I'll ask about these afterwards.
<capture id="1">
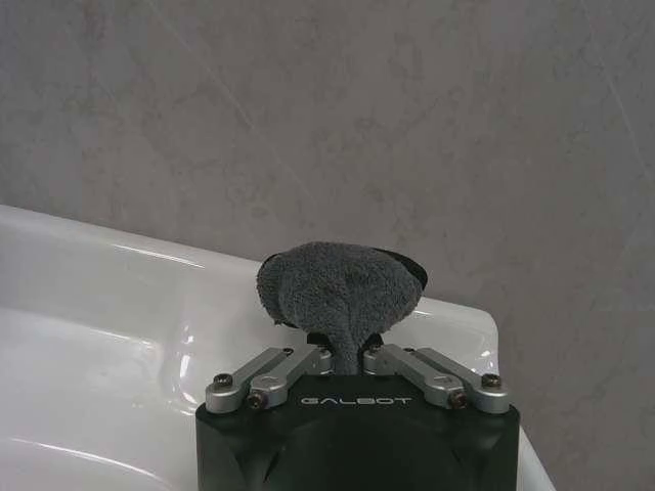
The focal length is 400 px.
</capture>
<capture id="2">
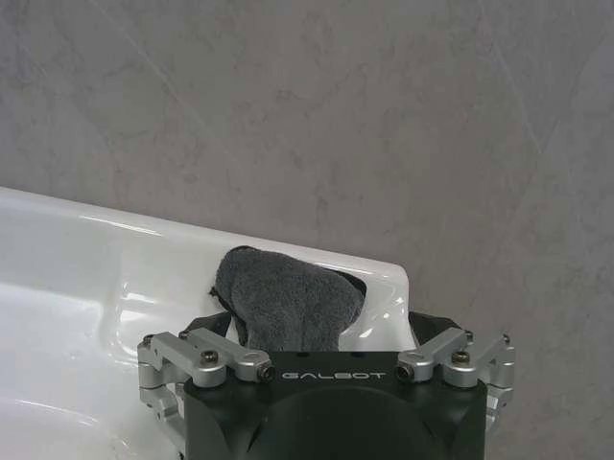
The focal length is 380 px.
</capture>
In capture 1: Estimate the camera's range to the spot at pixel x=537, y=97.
I'd say 25 centimetres.

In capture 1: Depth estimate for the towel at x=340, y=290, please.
Its depth is about 18 centimetres.

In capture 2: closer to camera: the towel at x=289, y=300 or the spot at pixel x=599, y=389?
That's the towel at x=289, y=300.

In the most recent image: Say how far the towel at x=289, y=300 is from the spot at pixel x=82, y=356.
Just about 14 centimetres.

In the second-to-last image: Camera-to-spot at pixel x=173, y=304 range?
It's about 27 centimetres away.

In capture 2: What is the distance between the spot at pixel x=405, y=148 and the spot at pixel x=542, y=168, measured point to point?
Looks like 11 centimetres.

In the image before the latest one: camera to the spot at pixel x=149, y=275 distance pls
The spot at pixel x=149, y=275 sits about 27 centimetres away.

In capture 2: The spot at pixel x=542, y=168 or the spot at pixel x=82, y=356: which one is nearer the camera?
Going with the spot at pixel x=82, y=356.

